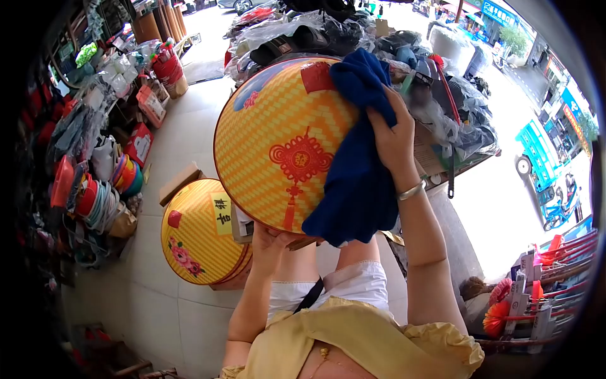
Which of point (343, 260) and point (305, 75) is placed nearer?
point (305, 75)

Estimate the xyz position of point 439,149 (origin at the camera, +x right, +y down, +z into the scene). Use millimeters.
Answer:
(428, -111, 520)

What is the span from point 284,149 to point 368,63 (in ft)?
0.545

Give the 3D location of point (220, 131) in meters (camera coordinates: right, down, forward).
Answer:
(-0.175, -0.104, 0.351)

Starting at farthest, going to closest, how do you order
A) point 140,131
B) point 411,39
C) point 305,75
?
point 140,131
point 411,39
point 305,75

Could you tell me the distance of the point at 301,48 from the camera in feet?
1.741

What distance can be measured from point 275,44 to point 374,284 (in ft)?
2.696

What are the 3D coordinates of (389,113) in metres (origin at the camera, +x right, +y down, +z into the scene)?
(0.110, -0.093, 0.231)

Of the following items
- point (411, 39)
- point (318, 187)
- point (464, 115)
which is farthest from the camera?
point (411, 39)

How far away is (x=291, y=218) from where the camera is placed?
0.314 m

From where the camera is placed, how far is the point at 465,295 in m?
1.094

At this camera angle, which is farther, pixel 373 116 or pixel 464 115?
pixel 464 115

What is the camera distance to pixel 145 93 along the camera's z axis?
1350 millimetres

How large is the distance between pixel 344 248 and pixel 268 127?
0.588 meters

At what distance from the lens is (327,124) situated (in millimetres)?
247

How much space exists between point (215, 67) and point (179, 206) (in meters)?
2.464

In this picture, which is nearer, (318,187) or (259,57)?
(318,187)

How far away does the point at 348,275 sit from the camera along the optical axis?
1.820 feet

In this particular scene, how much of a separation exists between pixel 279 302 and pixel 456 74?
1158 millimetres

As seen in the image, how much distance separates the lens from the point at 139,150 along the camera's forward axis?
131.5 cm

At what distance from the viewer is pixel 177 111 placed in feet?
5.573

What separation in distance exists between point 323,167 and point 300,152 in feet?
0.129

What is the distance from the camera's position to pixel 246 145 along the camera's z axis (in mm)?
295
